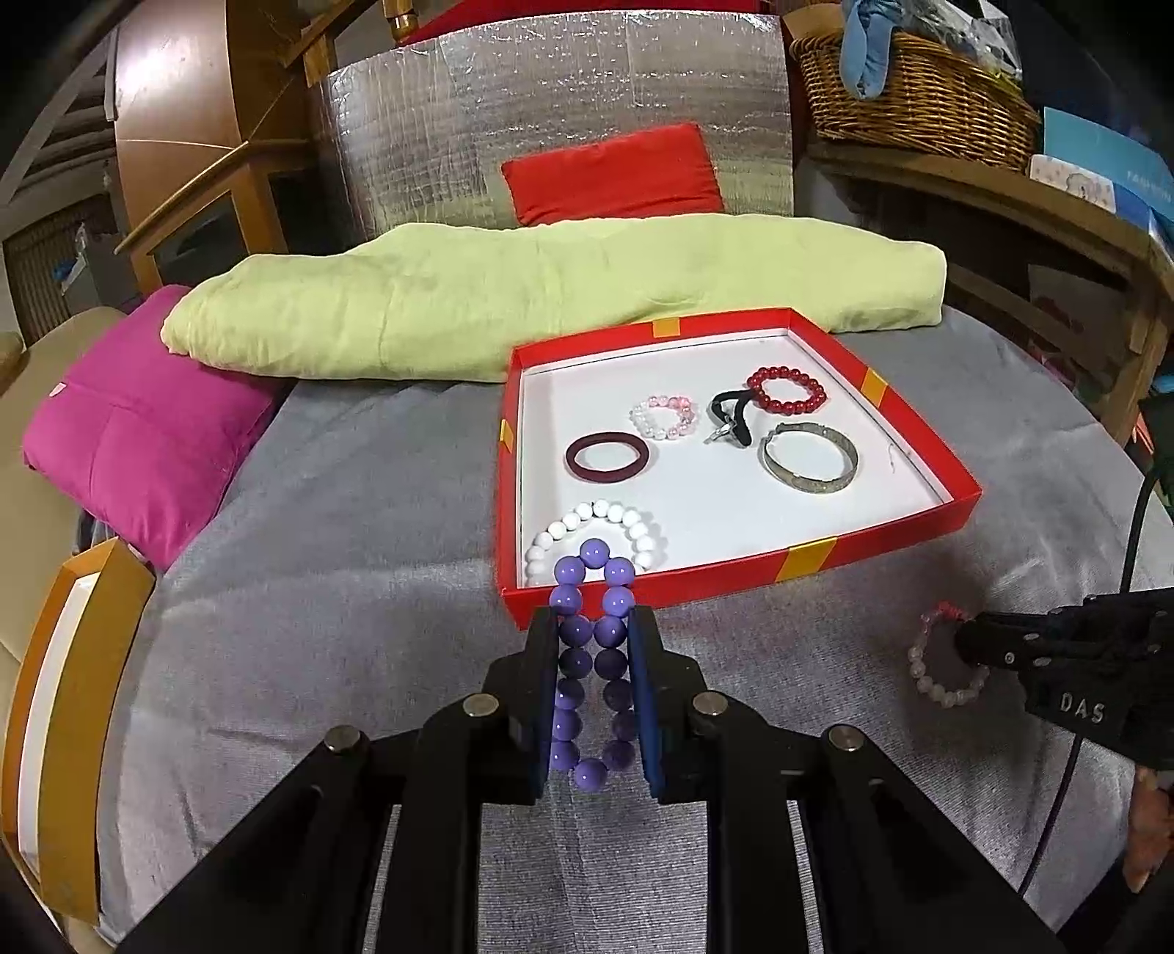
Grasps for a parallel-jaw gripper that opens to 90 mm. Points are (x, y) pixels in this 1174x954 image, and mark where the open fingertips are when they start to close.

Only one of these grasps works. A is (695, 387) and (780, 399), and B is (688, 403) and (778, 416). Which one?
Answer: B

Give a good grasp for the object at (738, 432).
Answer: [[695, 412], [767, 420]]

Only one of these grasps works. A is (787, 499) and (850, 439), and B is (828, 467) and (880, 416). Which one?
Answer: A

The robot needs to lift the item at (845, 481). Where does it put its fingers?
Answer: [[765, 490], [847, 435]]

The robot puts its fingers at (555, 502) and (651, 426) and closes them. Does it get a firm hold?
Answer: Yes

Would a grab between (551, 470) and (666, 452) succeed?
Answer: Yes

